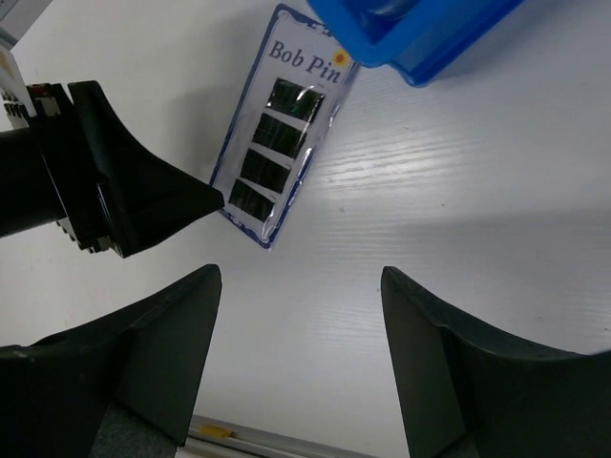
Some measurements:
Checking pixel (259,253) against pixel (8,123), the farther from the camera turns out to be pixel (8,123).
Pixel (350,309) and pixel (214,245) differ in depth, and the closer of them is pixel (350,309).
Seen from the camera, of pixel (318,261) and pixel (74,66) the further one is pixel (74,66).
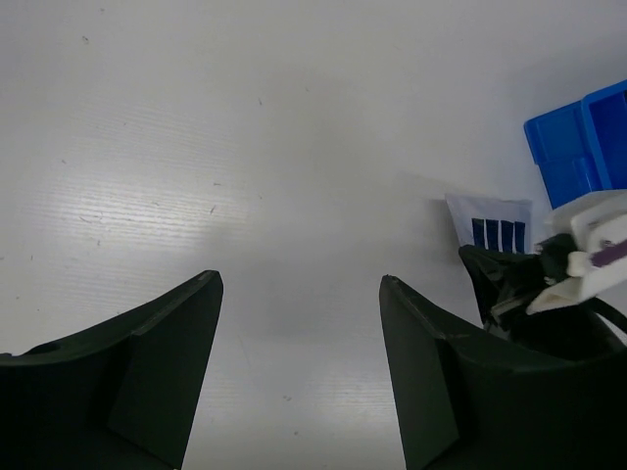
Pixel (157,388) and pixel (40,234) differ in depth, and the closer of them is pixel (157,388).
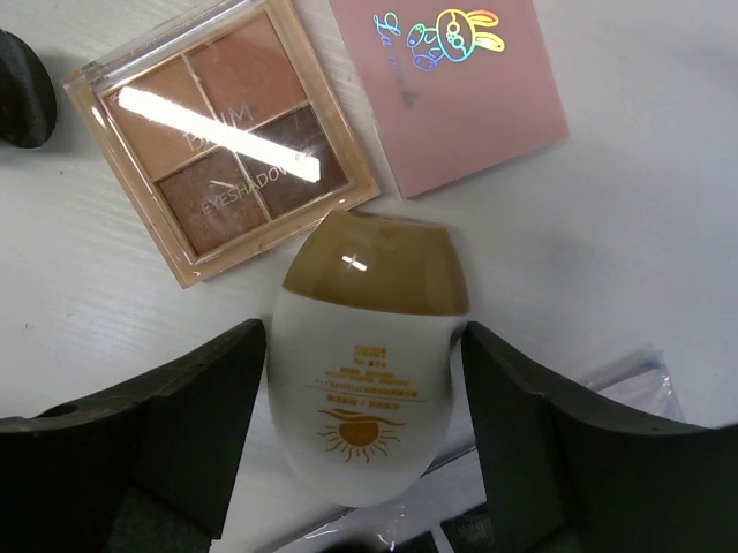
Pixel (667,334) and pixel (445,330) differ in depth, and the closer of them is pixel (445,330).
